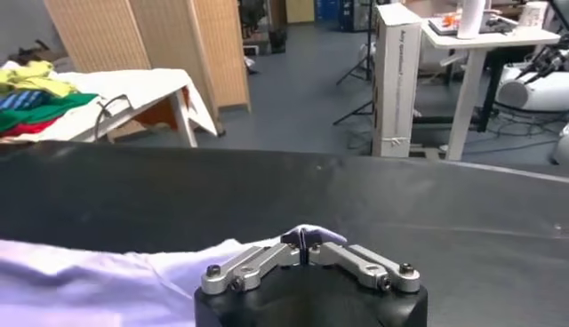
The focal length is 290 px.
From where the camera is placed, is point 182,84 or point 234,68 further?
point 234,68

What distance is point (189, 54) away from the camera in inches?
81.16

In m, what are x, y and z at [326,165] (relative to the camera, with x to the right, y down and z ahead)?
(0.063, -0.003, 0.458)

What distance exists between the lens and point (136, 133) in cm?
245.2

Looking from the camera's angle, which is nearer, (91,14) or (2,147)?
(2,147)

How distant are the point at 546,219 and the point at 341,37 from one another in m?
5.34

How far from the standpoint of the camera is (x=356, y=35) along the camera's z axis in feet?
16.69

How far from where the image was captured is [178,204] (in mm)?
419

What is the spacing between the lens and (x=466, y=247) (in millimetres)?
305

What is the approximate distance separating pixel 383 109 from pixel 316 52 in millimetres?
3601

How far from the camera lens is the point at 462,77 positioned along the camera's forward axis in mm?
2926

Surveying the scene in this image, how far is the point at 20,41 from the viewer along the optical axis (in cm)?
306.9

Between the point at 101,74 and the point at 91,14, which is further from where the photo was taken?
the point at 91,14

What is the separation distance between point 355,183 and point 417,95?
8.602 ft

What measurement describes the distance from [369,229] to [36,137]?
2.553ft

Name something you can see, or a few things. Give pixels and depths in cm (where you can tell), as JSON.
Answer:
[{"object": "shirt", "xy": [99, 285]}, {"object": "bench", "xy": [268, 190], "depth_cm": 42.4}]

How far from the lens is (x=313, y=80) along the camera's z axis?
3.34 metres

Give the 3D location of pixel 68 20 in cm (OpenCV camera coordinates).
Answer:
(-143.6, -96.9, 191.1)
